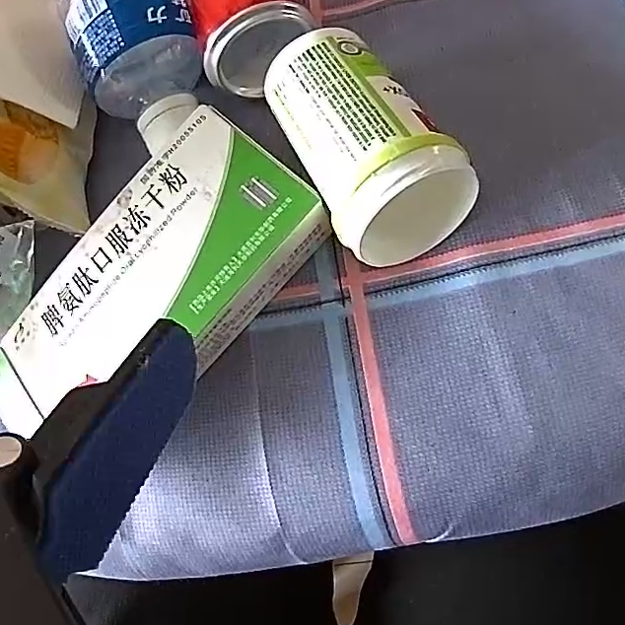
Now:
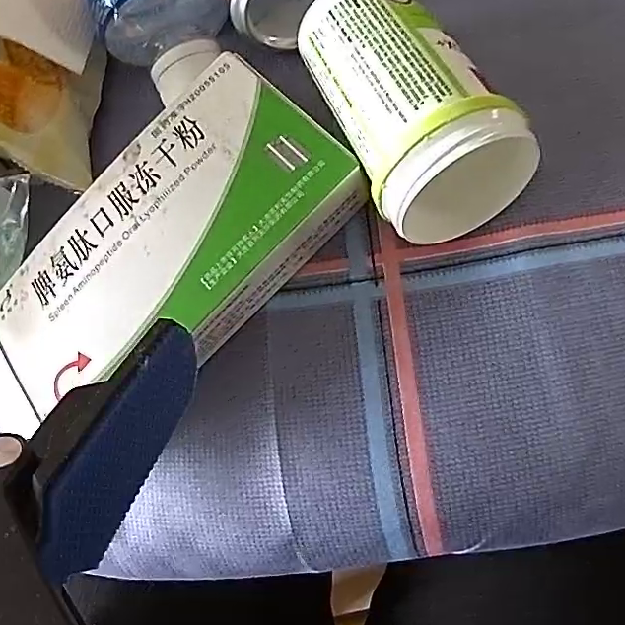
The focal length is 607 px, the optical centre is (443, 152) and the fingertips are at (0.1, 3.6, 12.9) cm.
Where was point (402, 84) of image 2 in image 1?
[353, 128]
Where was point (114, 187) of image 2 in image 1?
[110, 229]
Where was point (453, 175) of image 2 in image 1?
[401, 206]
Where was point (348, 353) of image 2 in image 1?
[321, 364]
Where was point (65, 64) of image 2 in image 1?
[60, 120]
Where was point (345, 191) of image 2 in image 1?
[311, 224]
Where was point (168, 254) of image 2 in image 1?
[161, 285]
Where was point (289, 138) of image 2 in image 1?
[260, 179]
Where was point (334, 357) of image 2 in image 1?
[310, 368]
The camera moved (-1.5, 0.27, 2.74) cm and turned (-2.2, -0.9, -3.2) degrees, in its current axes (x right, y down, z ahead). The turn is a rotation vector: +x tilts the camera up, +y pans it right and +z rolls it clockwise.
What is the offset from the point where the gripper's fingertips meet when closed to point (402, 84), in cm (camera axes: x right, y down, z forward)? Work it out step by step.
In image 1: (353, 128)
Lens distortion: small
Without the rotation = (353, 128) rotated by (2.2, 0.9, 3.2) degrees = (365, 100)
Disparity in x = 365 − 402 = -37 px
Pixels from centre = 365 − 443 = -78 px
Depth = (focal length × move right − pixels from centre × move ahead) / disparity = (607 × (-1.5) − (-78) × 2.74) / (-37) = (-910.5 − (-213.72)) / (-37) = -696.78 / (-37) = 18.8 cm
Right of the camera = (x − centre x) × depth / focal length = (402 − 443) × 18.8 / 607 = -1.3 cm
Down from the camera = (y − centre y) × depth / focal length = (84 − 152) × 18.8 / 607 = -2.1 cm
Offset = (right, down, depth) − fingertips = (-1.3, -2.1, 18.8) − (0.1, 3.6, 12.9) = (-1.4, -5.7, 5.9) cm
Between the fingers? no
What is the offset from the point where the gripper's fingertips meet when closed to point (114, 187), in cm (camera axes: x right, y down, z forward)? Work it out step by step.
In image 1: (110, 229)
Lens distortion: too large to triangulate
Estimated depth ≈ 19.1 cm
Right of the camera ≈ -11.6 cm
Down from the camera ≈ 1.2 cm
Offset = (right, down, depth) − fingertips = (-11.6, 1.2, 19.1) − (0.1, 3.6, 12.9) = (-11.7, -2.4, 6.2) cm
Between the fingers? no
